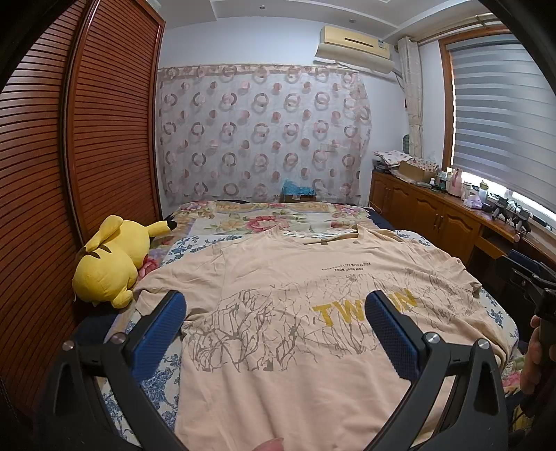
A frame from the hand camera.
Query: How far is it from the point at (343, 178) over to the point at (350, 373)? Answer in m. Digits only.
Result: 2.21
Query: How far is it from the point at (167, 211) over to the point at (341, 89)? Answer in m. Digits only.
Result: 2.30
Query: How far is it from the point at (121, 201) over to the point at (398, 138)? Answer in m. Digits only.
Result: 2.68
